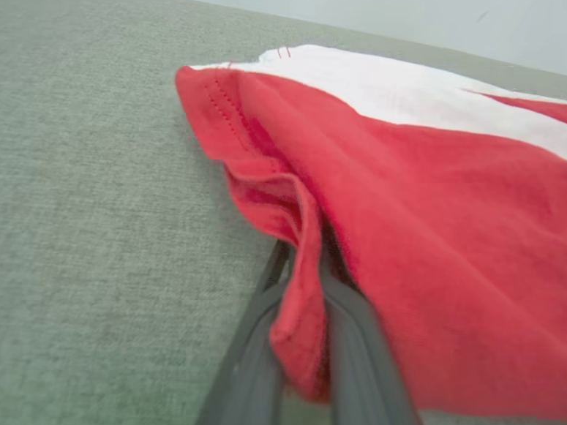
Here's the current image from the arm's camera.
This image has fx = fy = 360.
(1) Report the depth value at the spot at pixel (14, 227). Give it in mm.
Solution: 115 millimeters
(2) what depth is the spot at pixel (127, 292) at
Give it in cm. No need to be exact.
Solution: 11 centimeters
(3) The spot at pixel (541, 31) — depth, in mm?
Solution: 455 millimeters
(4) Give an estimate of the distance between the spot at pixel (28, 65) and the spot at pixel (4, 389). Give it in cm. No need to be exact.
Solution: 15 centimeters
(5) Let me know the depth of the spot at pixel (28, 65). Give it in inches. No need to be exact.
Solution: 7 inches
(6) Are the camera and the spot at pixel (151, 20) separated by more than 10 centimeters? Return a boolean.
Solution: True
